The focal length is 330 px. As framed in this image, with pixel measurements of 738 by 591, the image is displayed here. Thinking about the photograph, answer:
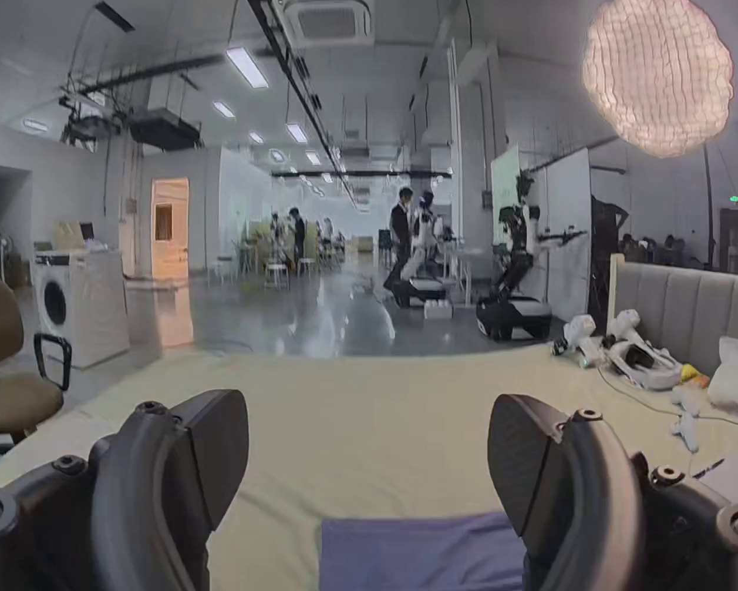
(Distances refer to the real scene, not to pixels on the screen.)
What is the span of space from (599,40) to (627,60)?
175 millimetres

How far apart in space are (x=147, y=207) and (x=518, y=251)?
24.908 ft

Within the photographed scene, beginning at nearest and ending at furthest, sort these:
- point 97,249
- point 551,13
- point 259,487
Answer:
1. point 259,487
2. point 97,249
3. point 551,13

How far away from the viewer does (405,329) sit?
3.42 meters

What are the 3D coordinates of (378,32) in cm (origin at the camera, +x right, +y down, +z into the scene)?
(17.6, -517.5, 519.5)

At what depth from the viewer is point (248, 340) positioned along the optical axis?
298.2 cm

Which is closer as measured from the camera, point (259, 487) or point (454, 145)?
point (259, 487)

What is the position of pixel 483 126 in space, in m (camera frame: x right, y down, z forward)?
(2.290, -3.312, 5.751)

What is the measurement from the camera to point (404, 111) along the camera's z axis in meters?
8.03

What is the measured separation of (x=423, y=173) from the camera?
752.4cm

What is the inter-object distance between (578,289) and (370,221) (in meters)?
5.51

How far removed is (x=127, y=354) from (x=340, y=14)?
3729 mm

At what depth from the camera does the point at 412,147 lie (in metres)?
7.70

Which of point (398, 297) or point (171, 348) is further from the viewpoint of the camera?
point (398, 297)

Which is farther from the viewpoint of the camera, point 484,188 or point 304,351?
point 484,188

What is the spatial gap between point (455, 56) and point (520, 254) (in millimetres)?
5028

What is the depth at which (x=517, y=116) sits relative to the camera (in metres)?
6.76

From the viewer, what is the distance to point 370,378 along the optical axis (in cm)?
108.2

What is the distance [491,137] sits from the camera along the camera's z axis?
5.79 metres

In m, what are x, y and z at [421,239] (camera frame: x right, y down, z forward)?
(0.676, -0.702, 4.166)

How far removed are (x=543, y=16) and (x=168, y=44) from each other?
24.497 ft

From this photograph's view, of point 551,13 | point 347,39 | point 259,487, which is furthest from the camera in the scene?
point 551,13

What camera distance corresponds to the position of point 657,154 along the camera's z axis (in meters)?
1.10
